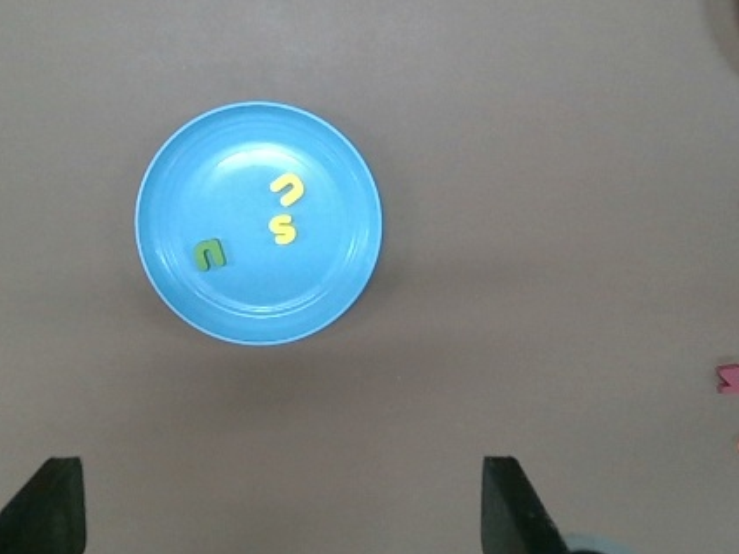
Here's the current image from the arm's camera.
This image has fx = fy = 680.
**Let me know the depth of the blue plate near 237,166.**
21.9 in

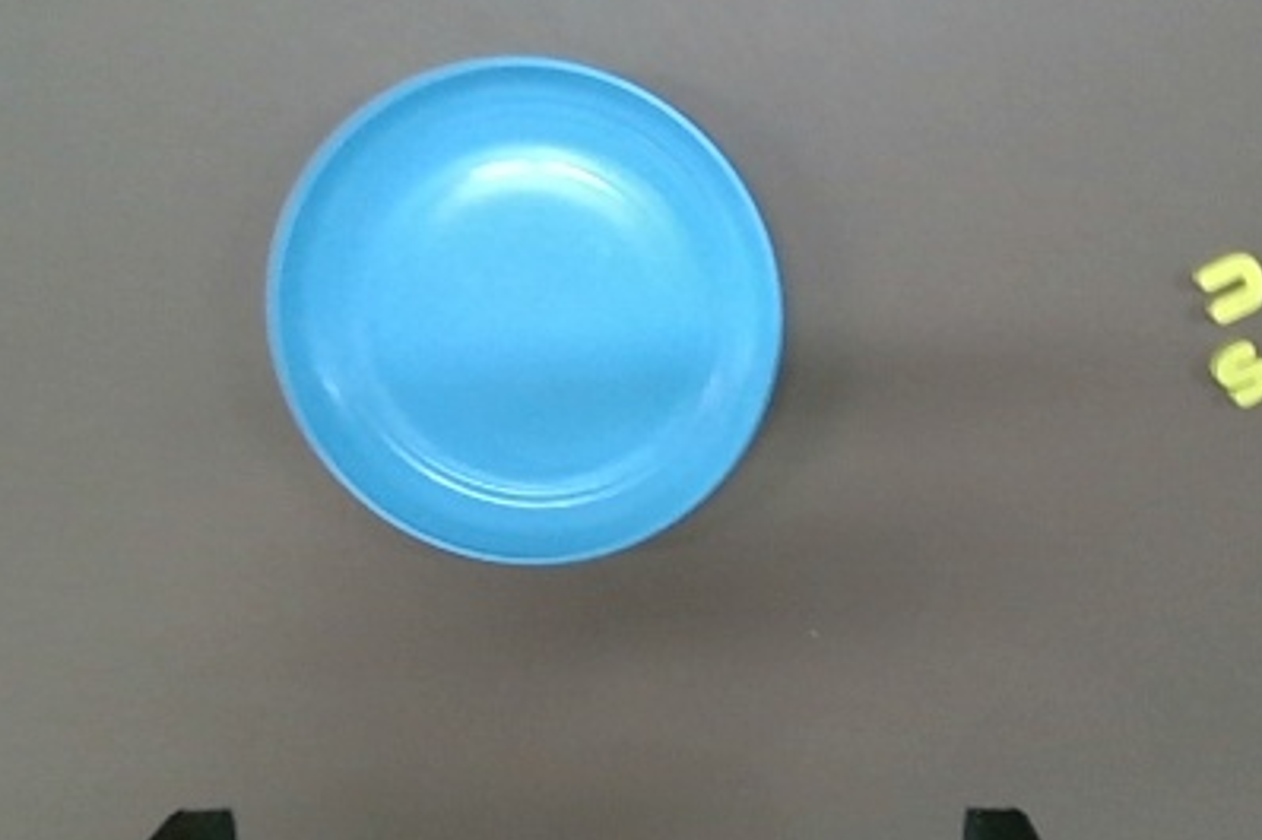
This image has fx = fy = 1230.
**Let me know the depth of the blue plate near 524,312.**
19.4 in

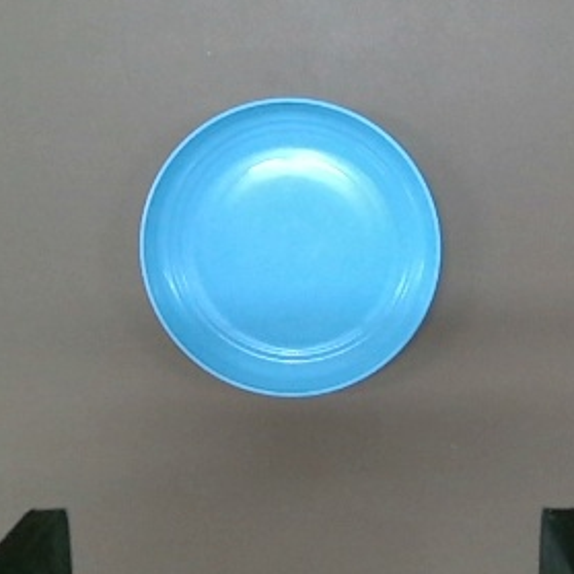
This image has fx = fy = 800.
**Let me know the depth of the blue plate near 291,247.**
21.4 in

